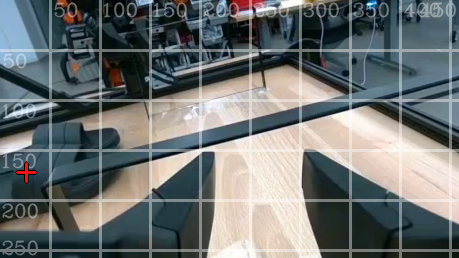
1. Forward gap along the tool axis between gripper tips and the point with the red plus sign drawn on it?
244 mm.
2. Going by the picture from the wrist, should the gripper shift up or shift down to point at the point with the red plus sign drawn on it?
Down.
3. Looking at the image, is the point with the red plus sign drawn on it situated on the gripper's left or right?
Left.
